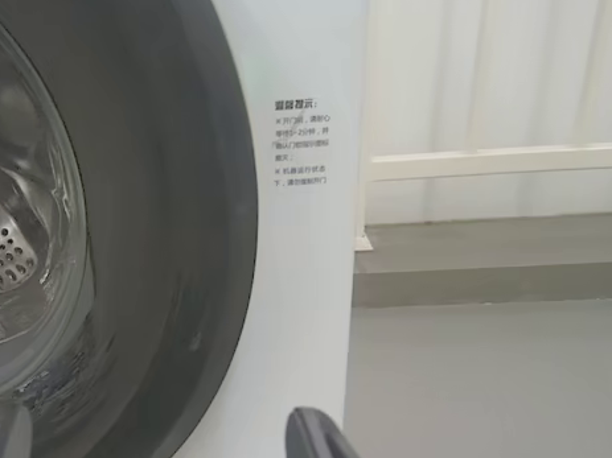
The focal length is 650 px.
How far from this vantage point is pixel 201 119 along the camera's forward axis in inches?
12.74

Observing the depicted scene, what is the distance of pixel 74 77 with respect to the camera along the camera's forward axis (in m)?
0.33

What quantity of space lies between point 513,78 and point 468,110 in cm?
9.1

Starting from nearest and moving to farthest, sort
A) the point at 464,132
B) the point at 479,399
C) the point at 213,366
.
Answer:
1. the point at 213,366
2. the point at 479,399
3. the point at 464,132

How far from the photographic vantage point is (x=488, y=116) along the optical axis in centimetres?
146.6

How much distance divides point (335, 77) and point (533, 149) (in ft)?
3.81

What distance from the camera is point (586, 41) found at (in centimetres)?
143.4

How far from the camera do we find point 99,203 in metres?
0.35

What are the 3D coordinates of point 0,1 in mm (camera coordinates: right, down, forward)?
(-148, -113, 320)

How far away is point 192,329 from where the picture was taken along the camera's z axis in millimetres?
357

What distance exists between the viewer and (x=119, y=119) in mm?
332

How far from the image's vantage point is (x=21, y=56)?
33.8 cm

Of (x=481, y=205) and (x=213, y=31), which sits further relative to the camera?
(x=481, y=205)

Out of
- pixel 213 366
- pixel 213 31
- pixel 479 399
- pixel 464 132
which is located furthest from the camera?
pixel 464 132

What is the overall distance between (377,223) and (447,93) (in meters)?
0.29

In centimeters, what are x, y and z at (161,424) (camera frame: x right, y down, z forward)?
(-8.4, 11.5, 37.3)

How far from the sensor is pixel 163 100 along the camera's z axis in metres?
0.32

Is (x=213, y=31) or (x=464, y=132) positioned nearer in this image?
(x=213, y=31)

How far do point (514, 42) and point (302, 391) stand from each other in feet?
3.76

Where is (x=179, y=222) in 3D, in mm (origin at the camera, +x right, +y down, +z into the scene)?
(-66, -5, 343)

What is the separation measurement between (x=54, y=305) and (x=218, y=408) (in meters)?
0.13

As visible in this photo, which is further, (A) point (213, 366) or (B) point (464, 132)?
(B) point (464, 132)

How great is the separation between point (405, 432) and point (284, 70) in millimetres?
683
